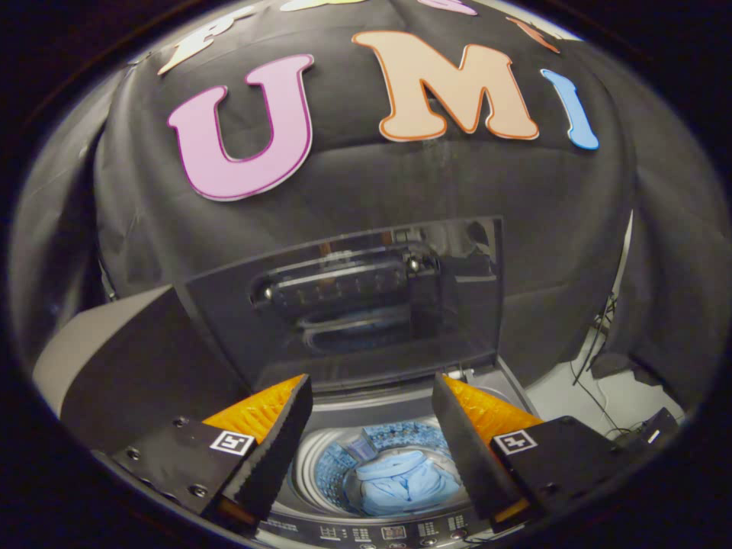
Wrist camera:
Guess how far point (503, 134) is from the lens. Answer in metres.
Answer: 0.328m
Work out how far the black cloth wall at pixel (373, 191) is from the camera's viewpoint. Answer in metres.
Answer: 0.383m
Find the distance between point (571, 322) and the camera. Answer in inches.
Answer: 21.2in
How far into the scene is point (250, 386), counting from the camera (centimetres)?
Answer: 31.0cm
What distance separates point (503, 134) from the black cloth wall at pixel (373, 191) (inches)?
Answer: 10.7in
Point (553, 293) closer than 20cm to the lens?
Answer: No
